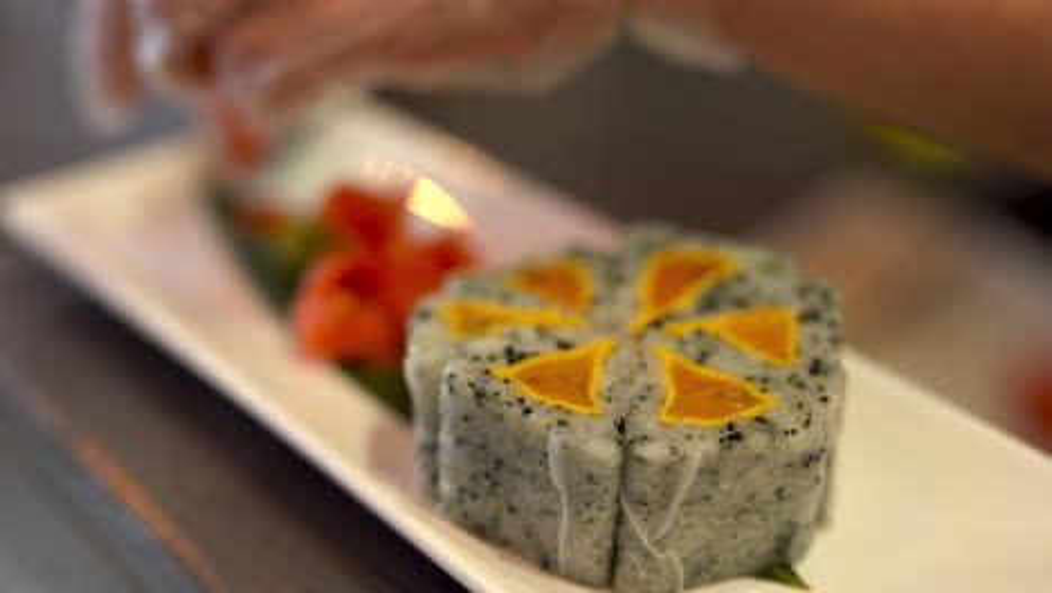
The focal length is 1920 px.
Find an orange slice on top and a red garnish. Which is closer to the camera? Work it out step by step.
Orange slice on top: at (497, 317), depth ≈ 34.7 cm
Red garnish: at (367, 279), depth ≈ 40.0 cm
Comparison: 34.7 < 40.0
Closer: orange slice on top
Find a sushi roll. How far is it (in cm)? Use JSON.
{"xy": [538, 450], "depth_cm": 32.0}
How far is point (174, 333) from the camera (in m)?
0.40
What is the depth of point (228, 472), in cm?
37.4
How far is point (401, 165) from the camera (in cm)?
47.0
